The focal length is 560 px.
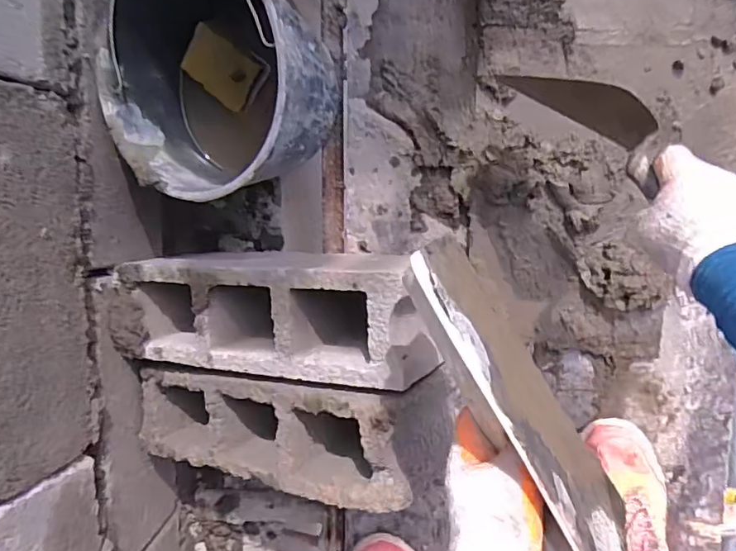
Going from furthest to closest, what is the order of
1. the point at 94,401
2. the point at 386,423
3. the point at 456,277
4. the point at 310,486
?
the point at 94,401
the point at 310,486
the point at 386,423
the point at 456,277

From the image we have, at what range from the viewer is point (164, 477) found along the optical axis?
0.851m

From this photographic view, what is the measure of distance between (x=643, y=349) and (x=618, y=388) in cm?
6.2

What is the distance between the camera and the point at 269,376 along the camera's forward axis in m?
0.625

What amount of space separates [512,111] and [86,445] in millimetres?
655

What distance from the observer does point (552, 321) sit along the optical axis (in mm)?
730

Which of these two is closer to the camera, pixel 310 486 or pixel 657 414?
pixel 310 486

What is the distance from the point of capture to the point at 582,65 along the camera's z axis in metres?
0.679

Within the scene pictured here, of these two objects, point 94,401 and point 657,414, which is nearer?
point 94,401

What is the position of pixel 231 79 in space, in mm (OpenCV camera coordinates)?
(-186, -268, 766)

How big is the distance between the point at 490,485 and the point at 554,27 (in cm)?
53.8

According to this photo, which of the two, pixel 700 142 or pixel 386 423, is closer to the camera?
pixel 386 423

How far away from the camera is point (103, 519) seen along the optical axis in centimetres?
69.2

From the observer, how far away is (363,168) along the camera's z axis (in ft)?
2.456

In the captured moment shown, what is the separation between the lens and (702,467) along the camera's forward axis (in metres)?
0.746

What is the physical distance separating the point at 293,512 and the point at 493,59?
0.717 metres

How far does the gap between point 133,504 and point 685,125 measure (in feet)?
2.848

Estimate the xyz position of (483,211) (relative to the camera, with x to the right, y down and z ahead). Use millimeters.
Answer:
(149, -83, 719)

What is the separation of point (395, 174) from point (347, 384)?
0.309 m

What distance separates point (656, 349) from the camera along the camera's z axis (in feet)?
2.380

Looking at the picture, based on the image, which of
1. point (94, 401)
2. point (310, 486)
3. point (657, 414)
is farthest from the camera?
point (657, 414)

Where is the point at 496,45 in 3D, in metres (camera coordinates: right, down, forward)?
(0.159, -0.285, 0.687)

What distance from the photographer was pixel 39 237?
57.6 cm
